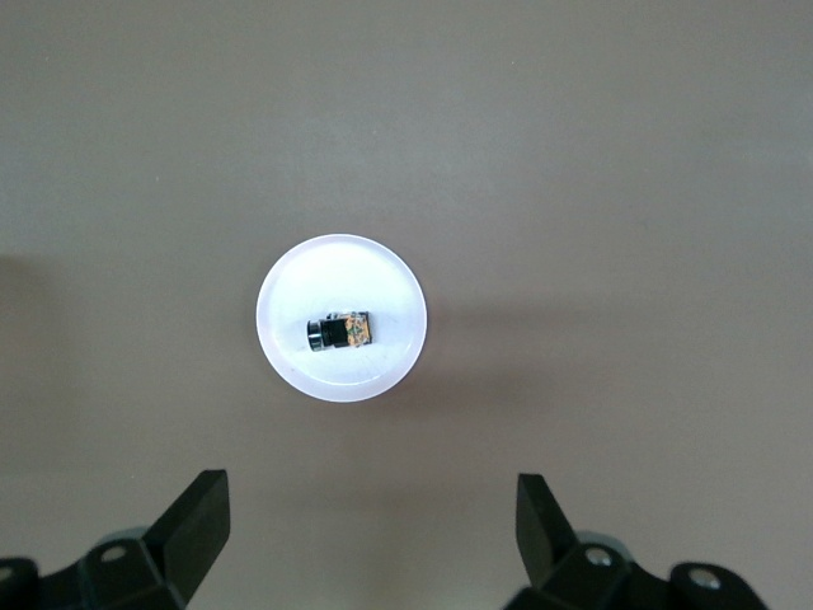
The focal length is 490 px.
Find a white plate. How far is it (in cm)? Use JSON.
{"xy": [332, 273], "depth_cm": 54.3}
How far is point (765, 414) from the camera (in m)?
0.567
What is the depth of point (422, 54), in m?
0.512
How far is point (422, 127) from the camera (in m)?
0.523
